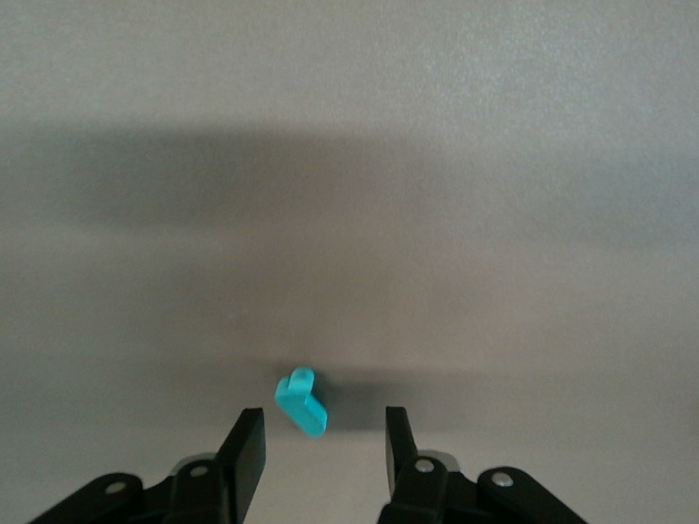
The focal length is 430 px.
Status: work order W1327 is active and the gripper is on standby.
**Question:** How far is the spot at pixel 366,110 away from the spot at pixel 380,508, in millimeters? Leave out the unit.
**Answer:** 167

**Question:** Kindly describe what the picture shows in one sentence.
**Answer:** The picture shows a pale, softly shadowed surface with a small turquoise piece resting on it, just beyond the open black fingers of a gripper.

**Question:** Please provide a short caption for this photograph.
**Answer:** A small turquoise object lies on a plain grey surface near two black gripper fingers.

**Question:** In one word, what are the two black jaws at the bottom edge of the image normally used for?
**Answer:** Gripping

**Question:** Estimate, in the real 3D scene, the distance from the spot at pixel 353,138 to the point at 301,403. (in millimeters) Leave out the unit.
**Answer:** 98

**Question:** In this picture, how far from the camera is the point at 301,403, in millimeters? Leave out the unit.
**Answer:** 162

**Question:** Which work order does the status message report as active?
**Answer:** The active work order is W1327.

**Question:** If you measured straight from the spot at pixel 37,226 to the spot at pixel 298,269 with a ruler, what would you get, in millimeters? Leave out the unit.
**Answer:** 93

